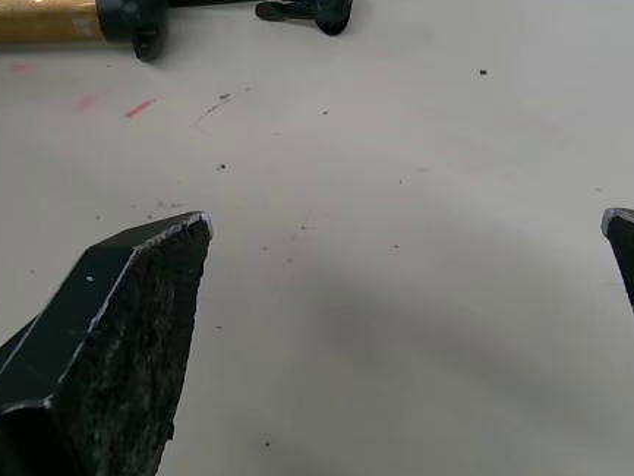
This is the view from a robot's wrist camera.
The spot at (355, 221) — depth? roughly 17.5 centimeters
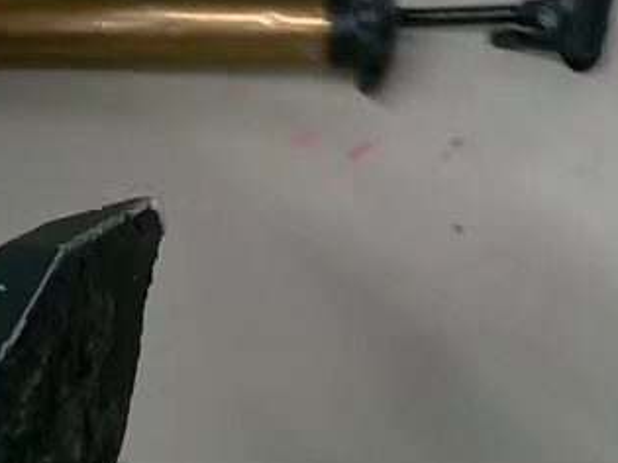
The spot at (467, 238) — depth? roughly 21.2 centimeters
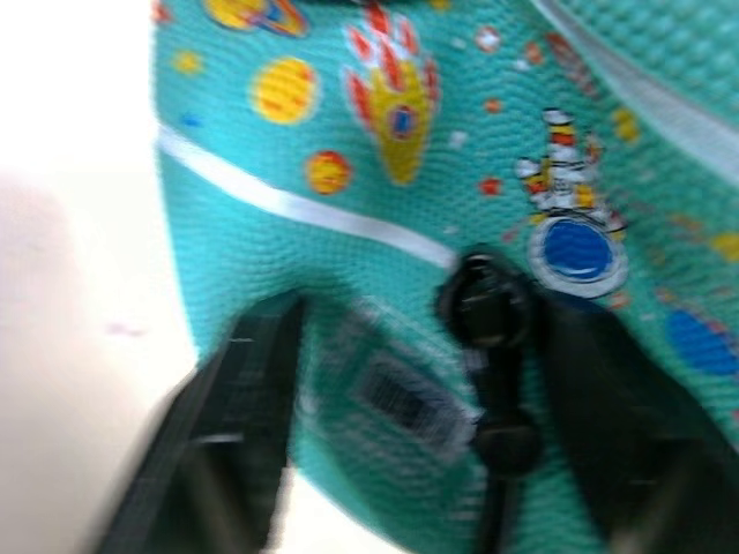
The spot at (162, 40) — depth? roughly 9.5 centimeters
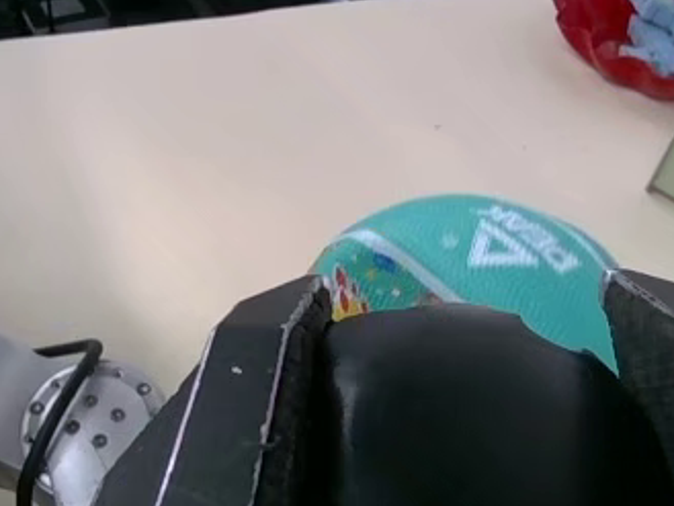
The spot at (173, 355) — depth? roughly 45.6 centimeters
